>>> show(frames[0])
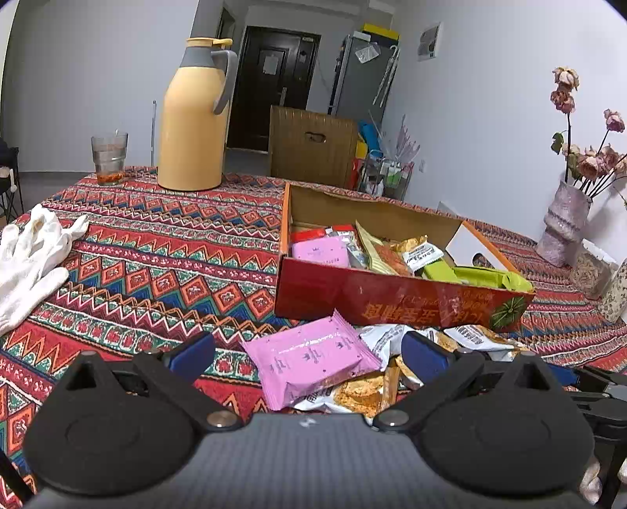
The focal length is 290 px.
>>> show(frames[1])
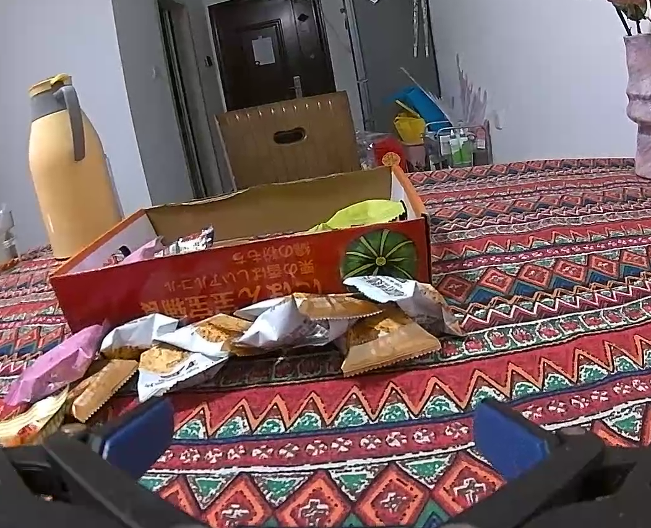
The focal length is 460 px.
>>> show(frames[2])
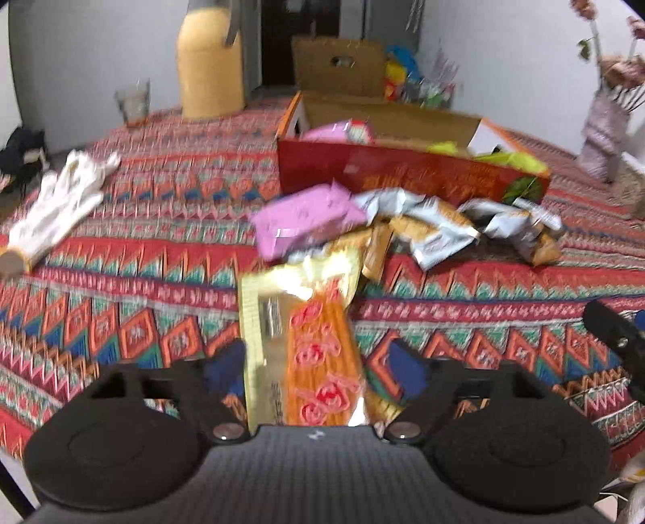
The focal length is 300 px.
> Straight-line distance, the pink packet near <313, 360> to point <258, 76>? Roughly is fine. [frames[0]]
About 484 centimeters.
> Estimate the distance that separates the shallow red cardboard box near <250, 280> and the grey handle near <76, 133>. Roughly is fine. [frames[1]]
approx 49 centimeters
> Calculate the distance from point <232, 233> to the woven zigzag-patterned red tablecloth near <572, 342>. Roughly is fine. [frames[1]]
Estimated: 42 centimeters.
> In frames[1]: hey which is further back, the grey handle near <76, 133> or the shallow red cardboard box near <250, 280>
The grey handle, it's more distant.
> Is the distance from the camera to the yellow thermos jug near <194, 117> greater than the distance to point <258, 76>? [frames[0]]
No
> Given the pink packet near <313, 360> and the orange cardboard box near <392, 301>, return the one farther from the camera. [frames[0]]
The orange cardboard box is deeper.
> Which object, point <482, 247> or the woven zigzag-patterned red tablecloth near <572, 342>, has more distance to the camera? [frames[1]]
The farther one is point <482, 247>.
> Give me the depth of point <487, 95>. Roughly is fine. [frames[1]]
Close to 195 centimeters.
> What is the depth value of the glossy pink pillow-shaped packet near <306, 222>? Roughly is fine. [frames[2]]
24 centimeters from the camera.
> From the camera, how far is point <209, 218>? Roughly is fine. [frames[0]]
I'd estimate 44 centimeters.
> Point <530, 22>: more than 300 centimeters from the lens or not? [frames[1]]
No
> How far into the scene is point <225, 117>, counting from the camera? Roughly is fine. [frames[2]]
I'd estimate 54 centimeters.
